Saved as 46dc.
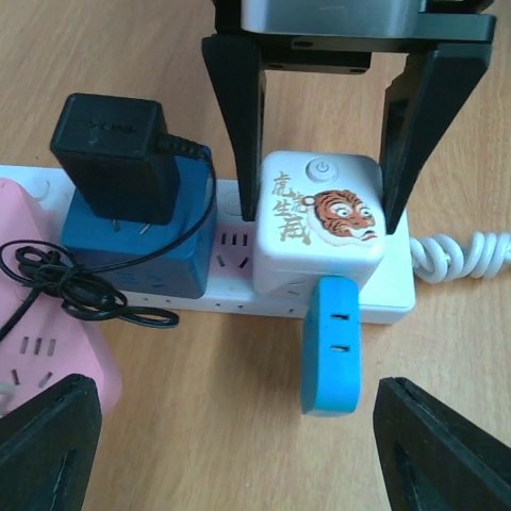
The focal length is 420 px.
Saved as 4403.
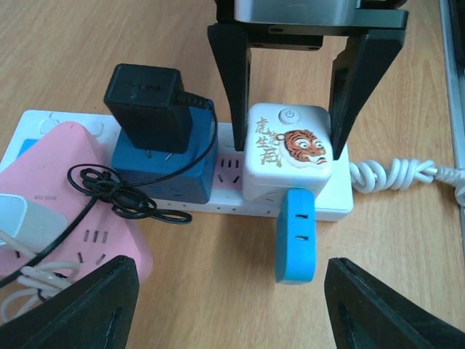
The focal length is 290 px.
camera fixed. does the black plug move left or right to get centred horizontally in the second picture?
Right.
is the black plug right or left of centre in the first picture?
Left.
